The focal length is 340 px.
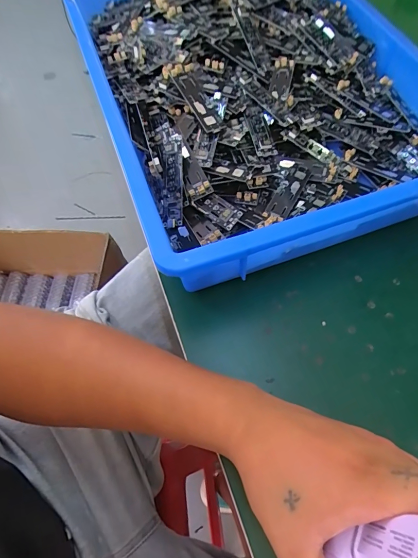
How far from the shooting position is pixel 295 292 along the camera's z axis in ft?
1.076

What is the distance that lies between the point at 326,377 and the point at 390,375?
5.7 centimetres

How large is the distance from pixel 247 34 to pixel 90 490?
0.560 m

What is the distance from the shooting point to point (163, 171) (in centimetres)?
37.1

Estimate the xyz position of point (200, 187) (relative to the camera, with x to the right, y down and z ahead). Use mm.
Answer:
(-6, -92, 357)

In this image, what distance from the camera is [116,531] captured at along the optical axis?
356mm

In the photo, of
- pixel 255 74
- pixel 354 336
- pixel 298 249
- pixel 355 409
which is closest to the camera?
pixel 355 409

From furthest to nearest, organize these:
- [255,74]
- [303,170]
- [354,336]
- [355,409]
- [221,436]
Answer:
[255,74] → [303,170] → [354,336] → [355,409] → [221,436]

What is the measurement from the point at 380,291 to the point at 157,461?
34.4cm

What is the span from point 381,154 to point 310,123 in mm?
93

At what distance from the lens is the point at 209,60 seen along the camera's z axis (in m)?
0.425

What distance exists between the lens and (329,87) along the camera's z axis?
42.4 centimetres

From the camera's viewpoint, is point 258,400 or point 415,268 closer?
point 258,400

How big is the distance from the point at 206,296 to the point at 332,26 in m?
0.393

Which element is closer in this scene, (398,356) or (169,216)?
(398,356)

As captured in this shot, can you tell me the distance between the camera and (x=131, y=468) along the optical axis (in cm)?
39.5

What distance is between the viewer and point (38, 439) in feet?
1.293

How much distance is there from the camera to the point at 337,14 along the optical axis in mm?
457

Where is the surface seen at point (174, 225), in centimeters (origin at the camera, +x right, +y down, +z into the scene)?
(-3.3, -5.3, 35.7)

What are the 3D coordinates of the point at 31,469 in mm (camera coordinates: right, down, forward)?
(-179, 197, 357)

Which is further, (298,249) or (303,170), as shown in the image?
(303,170)

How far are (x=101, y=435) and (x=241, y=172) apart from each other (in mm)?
336

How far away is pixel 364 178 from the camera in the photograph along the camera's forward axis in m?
0.382
